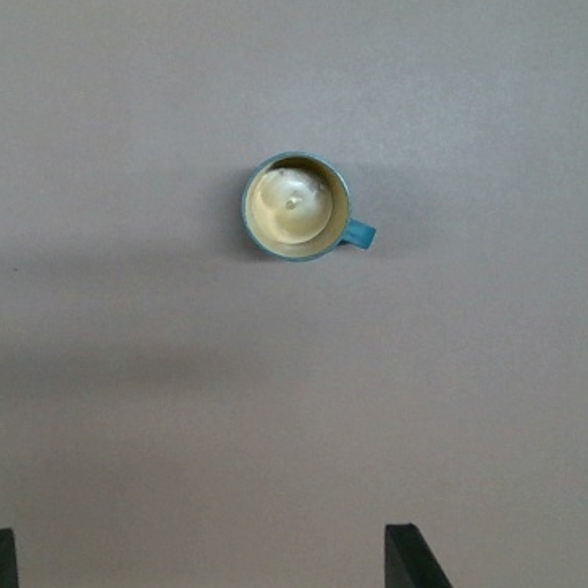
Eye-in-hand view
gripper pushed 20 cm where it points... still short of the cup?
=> yes
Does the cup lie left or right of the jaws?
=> right
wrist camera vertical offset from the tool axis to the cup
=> up 10.6 cm
